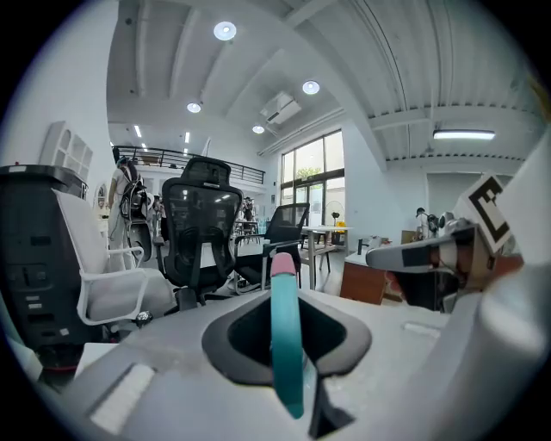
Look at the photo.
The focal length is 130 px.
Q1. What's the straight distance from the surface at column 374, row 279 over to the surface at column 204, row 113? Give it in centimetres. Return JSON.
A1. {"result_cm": 720}

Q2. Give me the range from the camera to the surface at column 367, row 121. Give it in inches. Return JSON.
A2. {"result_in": 54}

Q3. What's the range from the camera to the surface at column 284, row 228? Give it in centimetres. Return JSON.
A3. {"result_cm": 117}

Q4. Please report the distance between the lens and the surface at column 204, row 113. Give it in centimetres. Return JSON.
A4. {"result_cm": 407}

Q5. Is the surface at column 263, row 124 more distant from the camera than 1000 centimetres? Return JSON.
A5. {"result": false}

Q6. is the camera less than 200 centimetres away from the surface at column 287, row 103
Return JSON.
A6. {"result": false}

